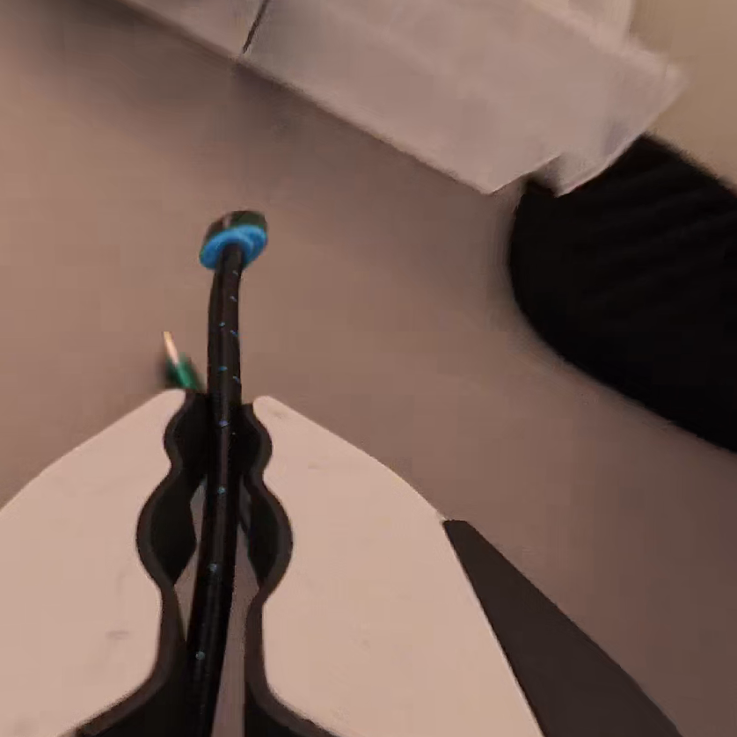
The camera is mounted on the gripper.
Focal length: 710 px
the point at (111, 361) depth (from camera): 0.256 m.
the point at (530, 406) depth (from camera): 0.344 m.
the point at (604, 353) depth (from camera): 0.354 m.
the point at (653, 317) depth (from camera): 0.368 m.
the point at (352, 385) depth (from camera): 0.303 m.
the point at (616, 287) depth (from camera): 0.361 m.
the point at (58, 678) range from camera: 0.065 m.
